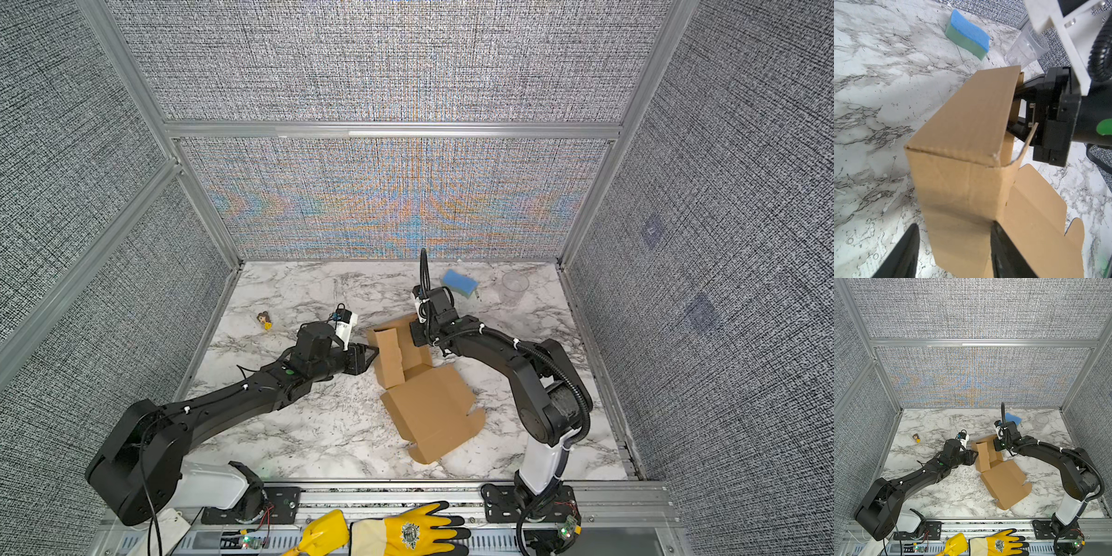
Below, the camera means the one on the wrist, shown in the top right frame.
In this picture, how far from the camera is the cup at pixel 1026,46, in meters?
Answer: 0.402 m
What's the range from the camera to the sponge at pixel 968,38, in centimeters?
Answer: 36.4 cm
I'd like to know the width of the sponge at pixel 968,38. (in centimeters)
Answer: 6.4 cm
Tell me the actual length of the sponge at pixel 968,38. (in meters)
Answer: 0.111 m
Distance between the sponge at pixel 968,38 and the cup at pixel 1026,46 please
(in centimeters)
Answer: 15.8 cm
